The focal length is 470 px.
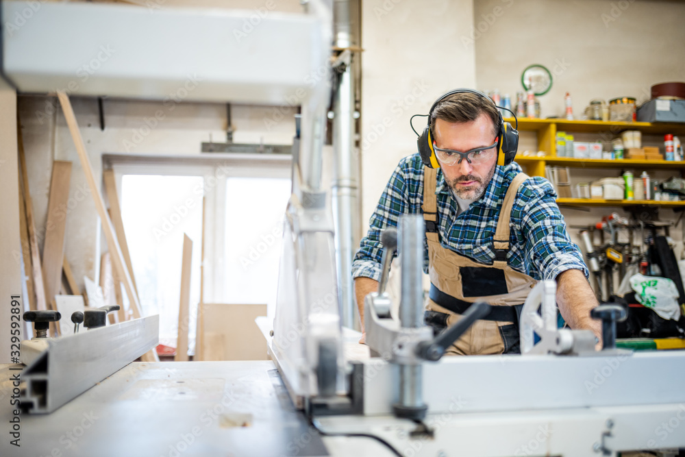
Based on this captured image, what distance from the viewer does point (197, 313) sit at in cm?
370

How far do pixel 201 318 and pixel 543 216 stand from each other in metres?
2.82

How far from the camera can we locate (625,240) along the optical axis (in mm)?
3867

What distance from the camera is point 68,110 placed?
11.2ft

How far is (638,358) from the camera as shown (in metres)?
0.84

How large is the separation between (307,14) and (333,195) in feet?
9.78

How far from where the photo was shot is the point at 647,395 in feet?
2.79

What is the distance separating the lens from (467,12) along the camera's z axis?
12.6ft

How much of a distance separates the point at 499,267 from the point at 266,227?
9.56 ft

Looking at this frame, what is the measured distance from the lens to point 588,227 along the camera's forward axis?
398 cm

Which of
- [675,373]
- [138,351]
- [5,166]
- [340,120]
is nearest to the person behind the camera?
[675,373]

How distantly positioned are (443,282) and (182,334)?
7.89 feet

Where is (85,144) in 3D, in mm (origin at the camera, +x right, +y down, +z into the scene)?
(-2161, -710, 3986)

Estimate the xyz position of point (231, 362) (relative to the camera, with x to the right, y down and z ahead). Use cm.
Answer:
(-33, 40, 141)

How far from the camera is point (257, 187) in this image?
14.1 feet

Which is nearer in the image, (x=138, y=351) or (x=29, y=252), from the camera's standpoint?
(x=138, y=351)

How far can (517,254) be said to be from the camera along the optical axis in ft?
5.27

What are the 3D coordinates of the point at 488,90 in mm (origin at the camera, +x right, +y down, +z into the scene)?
(1265, -1197, 4094)

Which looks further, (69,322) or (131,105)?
(131,105)

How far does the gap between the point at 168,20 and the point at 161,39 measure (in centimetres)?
3

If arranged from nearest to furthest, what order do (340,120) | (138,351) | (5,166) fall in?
(138,351) < (5,166) < (340,120)

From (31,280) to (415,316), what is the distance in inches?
142

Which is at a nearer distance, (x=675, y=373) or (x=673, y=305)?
(x=675, y=373)
